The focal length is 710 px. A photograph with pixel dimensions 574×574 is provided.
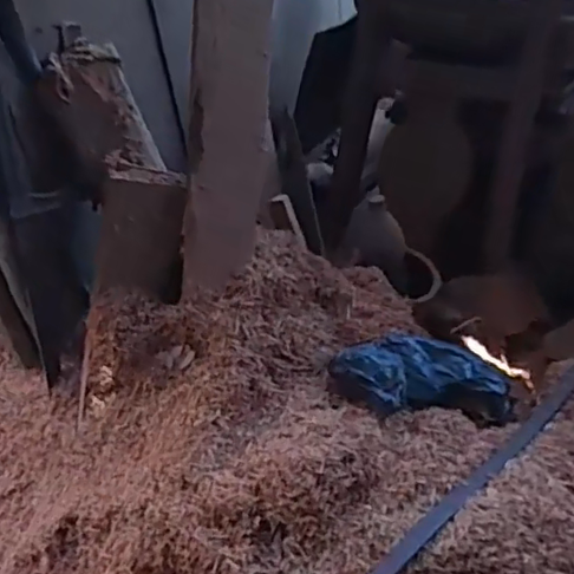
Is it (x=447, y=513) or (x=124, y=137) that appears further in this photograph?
(x=124, y=137)

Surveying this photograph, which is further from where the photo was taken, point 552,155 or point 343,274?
point 552,155

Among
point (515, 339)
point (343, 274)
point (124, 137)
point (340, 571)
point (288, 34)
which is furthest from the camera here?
point (288, 34)

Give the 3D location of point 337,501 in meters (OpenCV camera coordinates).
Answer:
(0.066, 0.285, 0.925)

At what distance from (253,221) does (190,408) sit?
0.353 m

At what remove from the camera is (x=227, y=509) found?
918 millimetres

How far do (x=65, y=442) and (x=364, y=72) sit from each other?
1017 millimetres

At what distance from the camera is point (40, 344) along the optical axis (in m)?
1.187

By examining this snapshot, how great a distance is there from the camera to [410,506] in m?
0.919

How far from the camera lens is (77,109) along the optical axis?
110.3 centimetres

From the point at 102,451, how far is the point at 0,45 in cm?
62.4

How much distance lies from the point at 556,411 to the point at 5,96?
96.7 centimetres

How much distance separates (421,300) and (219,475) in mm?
631

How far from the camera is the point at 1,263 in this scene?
3.603 feet

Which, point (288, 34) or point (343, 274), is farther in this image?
point (288, 34)

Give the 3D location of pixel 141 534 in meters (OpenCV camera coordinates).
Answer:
(-0.203, 0.345, 0.951)

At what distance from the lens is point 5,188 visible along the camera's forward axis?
3.435 ft

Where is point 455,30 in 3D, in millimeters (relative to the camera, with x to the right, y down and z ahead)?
(333, -510, 1494)

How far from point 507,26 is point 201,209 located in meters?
0.723

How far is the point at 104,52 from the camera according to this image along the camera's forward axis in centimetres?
111.9

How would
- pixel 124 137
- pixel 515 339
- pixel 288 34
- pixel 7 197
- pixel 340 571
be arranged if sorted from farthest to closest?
pixel 288 34 > pixel 515 339 > pixel 124 137 > pixel 7 197 > pixel 340 571

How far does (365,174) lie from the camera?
169.6 centimetres

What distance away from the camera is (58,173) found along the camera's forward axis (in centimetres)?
112.4
